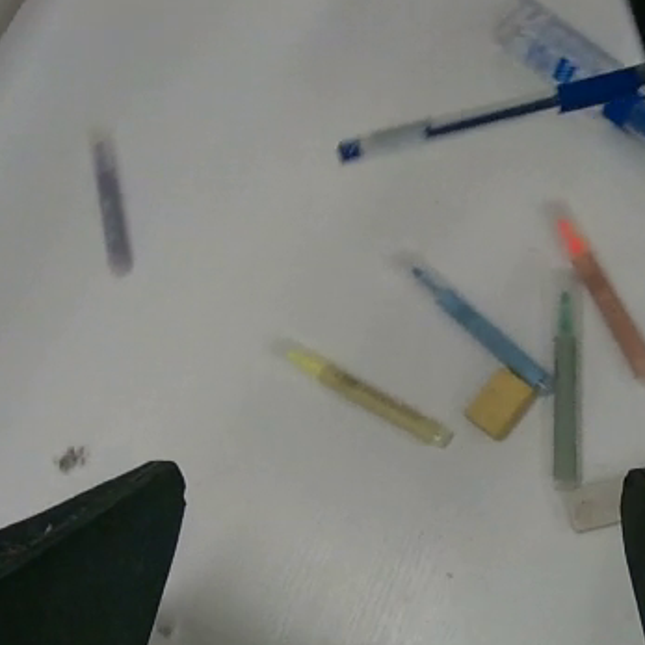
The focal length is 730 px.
Can you estimate how wide the beige eraser actually is?
26 mm
How far does the camera sit from the beige eraser?
375 mm
